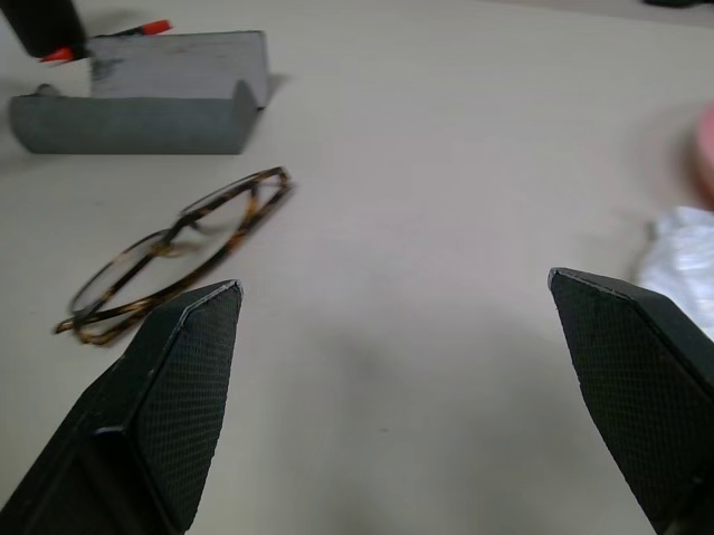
How far away does the spot at pixel (190, 147) sit from the point where this was shot?
(A) 60.4 centimeters
(B) 14.1 centimeters
(C) 29.2 centimeters
(D) 6.8 centimeters
=> C
How far is the spot at pixel (244, 240) beyond the spot at pixel (681, 478) as seen from the camera?
(A) 16.4 centimeters
(B) 11.5 centimeters
(C) 23.5 centimeters
=> A
Which one is closer up, the spot at pixel (667, 213) or the spot at pixel (221, 308)?
(A) the spot at pixel (667, 213)
(B) the spot at pixel (221, 308)
=> B
I'd like the distance from the camera to the spot at pixel (259, 192).
(A) 25.5 centimeters
(B) 6.3 centimeters
(C) 10.1 centimeters
(D) 16.0 centimeters
=> A
What is the depth value of the spot at pixel (295, 174)?
(A) 26.5 centimeters
(B) 15.1 centimeters
(C) 46.5 centimeters
(D) 81.6 centimeters
=> A
